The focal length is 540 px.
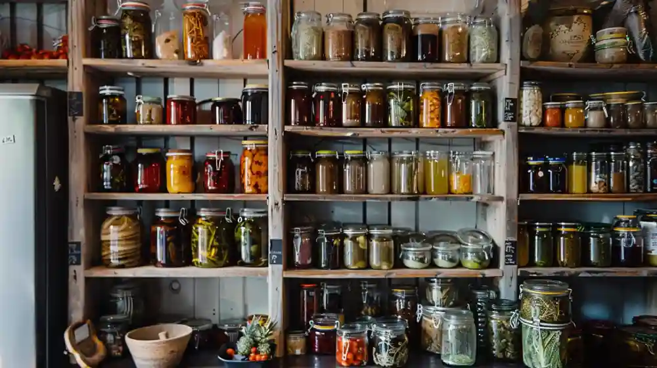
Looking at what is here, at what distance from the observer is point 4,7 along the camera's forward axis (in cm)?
237

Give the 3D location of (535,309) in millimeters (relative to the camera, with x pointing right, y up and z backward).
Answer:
(751, -453, -1969)

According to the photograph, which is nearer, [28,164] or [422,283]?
[28,164]

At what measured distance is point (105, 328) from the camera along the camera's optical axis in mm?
2131

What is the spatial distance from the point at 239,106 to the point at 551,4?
1.37 m

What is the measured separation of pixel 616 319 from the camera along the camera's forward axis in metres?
2.48

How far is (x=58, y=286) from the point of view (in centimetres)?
209

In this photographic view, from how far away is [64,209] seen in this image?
2.12 meters

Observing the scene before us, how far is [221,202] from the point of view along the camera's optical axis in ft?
8.00

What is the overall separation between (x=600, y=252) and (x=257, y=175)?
4.67ft

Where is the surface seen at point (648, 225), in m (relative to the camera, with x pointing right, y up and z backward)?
(1.33, -0.17, -2.25)

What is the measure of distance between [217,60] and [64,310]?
115cm

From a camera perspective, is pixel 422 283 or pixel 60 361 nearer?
pixel 60 361

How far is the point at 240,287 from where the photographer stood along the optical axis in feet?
8.04

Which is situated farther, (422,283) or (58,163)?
(422,283)

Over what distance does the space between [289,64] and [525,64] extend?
0.94 meters

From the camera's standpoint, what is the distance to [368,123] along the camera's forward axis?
220 cm

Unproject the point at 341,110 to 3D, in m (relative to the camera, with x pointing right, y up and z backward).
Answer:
(0.05, 0.30, -2.21)

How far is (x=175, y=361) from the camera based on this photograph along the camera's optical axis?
2.01 metres

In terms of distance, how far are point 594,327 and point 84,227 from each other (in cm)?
210

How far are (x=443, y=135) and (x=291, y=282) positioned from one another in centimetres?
91
